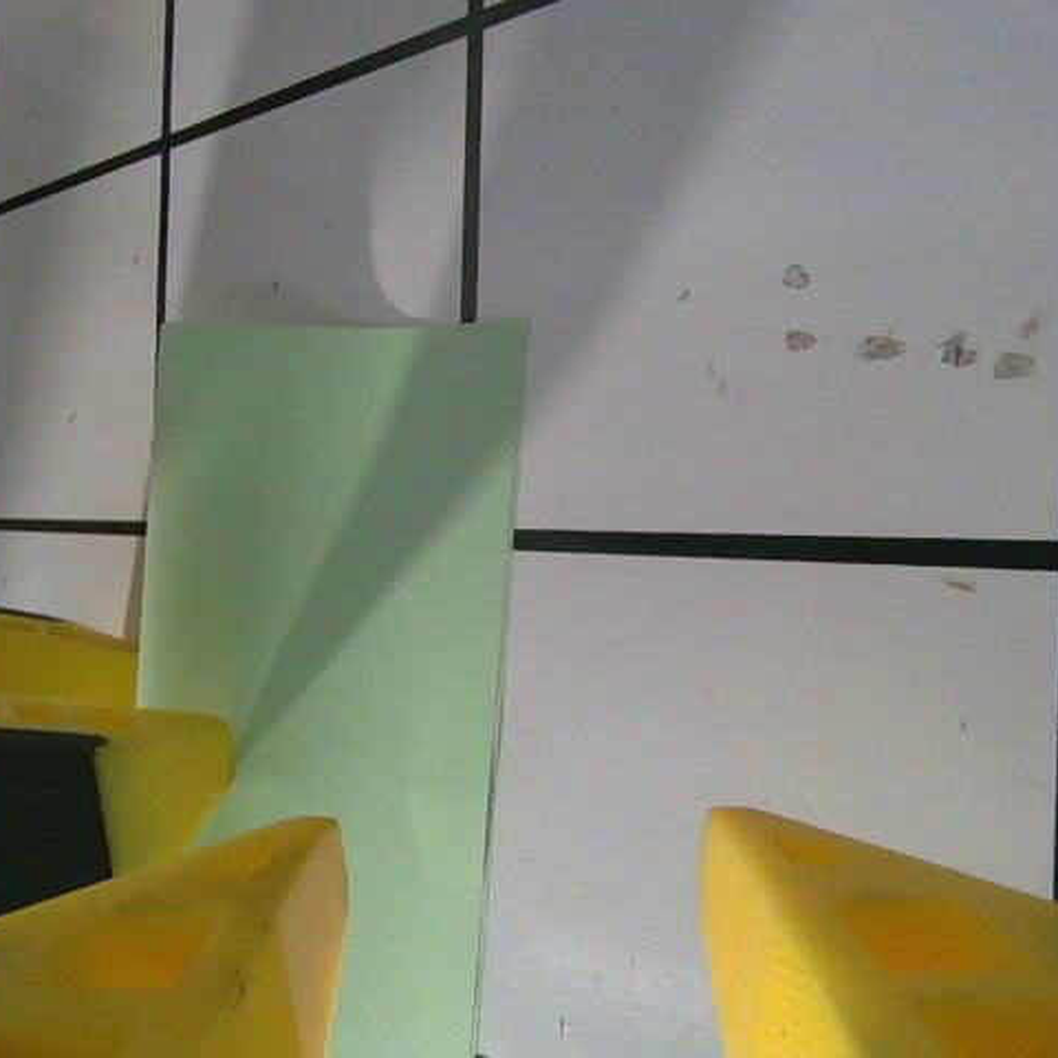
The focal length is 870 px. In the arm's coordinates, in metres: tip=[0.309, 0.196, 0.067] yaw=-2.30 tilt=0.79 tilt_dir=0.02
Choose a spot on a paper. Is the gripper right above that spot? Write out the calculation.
Paper: pixel (331, 497)
Where the gripper would land: (717, 773)
Gap right in the picture ≈ -0.083 m
Gap up in the picture ≈ 0.052 m
Picture right, in the arm's axes = (cos(yaw), sin(yaw)) = (cos(-2.30), sin(-2.30)) = (-0.666, -0.746)
Picture up, in the arm's axes = (-sin(yaw), cos(yaw)) = (0.746, -0.666)
Move = gap right × picture right + gap up × picture up = -0.083 × (-0.666, -0.746) + 0.052 × (0.746, -0.666) = (0.094, 0.027) m
New position = tip + move = (0.309, 0.196) + (0.094, 0.027) = (0.403, 0.223) m
Distance to move = √(0.094² + 0.027²) = 0.098 m
Lined up (within 0.02 m)? 0.098 ≥ 0.02, so no
